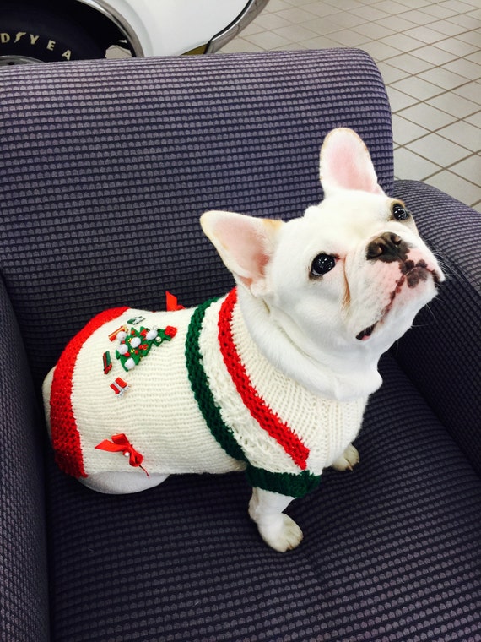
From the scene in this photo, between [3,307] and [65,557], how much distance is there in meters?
0.41

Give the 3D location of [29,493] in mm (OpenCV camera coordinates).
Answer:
(-297, 242, 717)

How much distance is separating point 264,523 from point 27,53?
4.29 ft

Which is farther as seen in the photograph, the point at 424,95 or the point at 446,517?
the point at 424,95

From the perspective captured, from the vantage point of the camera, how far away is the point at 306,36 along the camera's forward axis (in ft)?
11.1

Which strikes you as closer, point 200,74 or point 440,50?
point 200,74

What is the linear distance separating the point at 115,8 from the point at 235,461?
1.29 metres

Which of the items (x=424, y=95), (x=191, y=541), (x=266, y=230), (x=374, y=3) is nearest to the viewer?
(x=266, y=230)

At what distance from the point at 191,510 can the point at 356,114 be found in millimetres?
796

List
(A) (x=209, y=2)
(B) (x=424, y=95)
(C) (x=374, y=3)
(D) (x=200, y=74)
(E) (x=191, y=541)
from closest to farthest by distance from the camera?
1. (E) (x=191, y=541)
2. (D) (x=200, y=74)
3. (A) (x=209, y=2)
4. (B) (x=424, y=95)
5. (C) (x=374, y=3)

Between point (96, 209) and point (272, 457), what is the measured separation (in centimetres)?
53

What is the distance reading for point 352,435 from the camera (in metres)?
0.76

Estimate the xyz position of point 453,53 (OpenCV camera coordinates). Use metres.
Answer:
(1.40, -1.75, 3.35)

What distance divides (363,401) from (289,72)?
2.10 feet

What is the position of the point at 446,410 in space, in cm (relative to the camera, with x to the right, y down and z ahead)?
(39, 17, 98)

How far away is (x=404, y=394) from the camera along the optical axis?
1023 millimetres

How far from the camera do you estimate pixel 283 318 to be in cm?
68

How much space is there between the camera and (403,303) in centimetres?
61

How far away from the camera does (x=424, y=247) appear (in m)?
0.65

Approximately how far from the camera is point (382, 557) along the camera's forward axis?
2.57 feet

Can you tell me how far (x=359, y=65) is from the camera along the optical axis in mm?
1015

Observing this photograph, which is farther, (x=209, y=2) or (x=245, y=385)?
(x=209, y=2)

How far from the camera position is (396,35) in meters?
3.53
